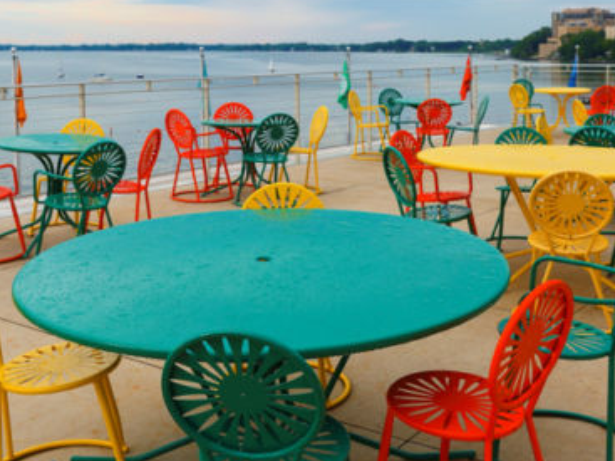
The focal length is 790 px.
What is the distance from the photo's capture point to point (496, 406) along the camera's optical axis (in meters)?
1.92

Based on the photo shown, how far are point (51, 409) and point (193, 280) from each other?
1325mm

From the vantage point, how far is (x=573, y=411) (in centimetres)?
321

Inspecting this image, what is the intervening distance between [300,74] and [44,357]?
8.63 m

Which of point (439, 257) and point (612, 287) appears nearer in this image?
point (439, 257)

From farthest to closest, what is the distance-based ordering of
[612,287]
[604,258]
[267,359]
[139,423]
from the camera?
[604,258], [612,287], [139,423], [267,359]

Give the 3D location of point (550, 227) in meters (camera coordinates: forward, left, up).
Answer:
(4.10, -1.26, 0.02)

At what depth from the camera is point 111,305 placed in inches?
83.4

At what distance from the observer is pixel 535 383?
203cm

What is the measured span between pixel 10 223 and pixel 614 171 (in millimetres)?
4983

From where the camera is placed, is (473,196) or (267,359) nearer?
(267,359)

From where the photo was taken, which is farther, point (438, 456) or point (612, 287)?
point (612, 287)

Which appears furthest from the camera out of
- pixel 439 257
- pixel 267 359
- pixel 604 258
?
pixel 604 258

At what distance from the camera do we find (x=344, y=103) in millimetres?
10840

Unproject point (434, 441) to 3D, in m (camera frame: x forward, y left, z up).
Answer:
(2.94, -0.47, -0.78)

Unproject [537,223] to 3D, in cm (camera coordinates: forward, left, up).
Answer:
(438, -127, 4)

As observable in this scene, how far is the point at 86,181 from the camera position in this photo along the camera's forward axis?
5210mm

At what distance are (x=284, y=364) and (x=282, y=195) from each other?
1.90m

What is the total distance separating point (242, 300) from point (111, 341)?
40 cm

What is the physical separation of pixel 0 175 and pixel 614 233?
1990cm

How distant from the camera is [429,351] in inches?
152

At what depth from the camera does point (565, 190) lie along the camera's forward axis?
4034 mm

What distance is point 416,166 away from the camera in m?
5.27
